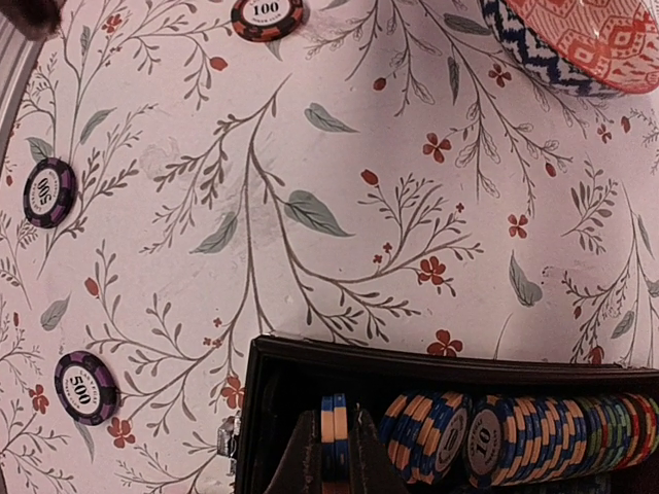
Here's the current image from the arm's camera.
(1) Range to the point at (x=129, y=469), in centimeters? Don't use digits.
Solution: fourteen centimetres
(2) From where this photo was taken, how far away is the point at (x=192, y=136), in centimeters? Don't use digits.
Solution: sixteen centimetres
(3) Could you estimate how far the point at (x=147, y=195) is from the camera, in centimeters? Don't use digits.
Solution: fifteen centimetres
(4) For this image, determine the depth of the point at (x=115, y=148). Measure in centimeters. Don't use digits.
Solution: sixteen centimetres
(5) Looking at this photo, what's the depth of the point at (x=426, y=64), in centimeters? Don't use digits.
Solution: sixteen centimetres
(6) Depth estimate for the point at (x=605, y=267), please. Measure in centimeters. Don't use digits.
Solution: fifteen centimetres
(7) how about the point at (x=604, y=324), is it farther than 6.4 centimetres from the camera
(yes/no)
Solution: yes
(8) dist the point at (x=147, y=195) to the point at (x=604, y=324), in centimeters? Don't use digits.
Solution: twenty-five centimetres
